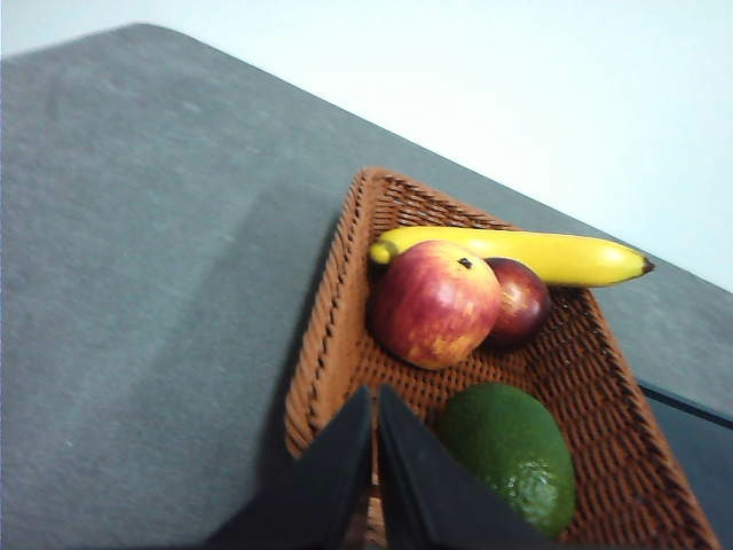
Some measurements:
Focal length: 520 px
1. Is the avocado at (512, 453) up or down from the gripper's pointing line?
down
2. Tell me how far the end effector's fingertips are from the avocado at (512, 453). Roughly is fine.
about 5 inches
